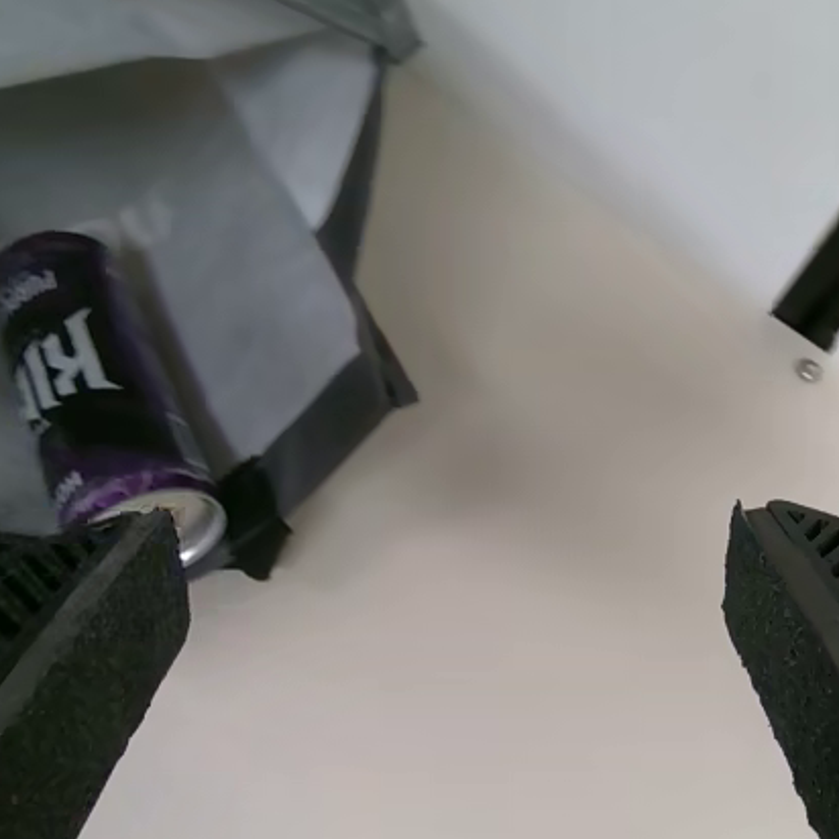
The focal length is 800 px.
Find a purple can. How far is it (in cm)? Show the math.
Position in the image: (100, 412)
Edge pixels: (34, 430), (166, 377)
Size in the image = √((166 - 34)² + (430 - 377)²) = 142 px
Real size ≈ 5.1 cm
Depth = focal length × real size / size in the image = 800 × 5.1 / 142 = 28.7 cm
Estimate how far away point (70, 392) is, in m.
0.29
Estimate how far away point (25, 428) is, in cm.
31.3
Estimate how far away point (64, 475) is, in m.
0.28
